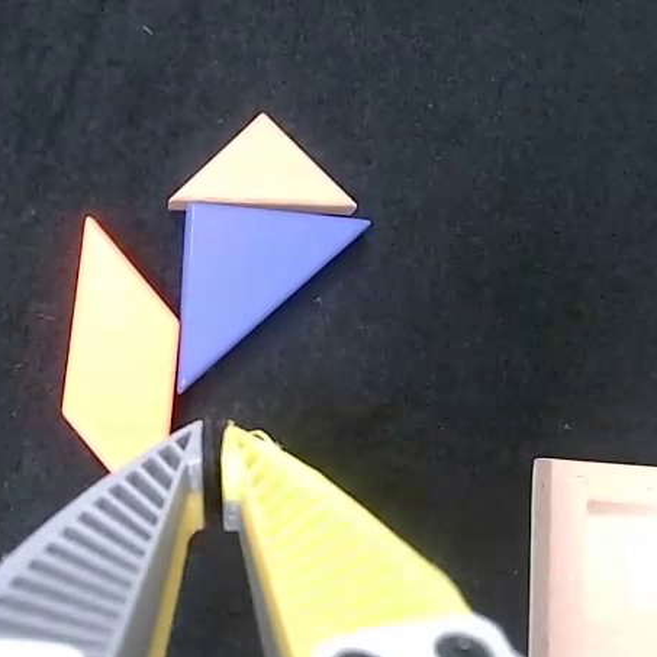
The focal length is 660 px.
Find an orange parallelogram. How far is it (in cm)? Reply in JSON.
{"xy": [122, 350], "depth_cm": 15.8}
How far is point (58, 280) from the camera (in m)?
0.164
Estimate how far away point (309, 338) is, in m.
0.171
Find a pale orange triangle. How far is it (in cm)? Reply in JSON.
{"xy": [264, 166], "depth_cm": 16.9}
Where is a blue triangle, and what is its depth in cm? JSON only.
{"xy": [242, 283], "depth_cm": 16.4}
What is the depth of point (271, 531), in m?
0.103
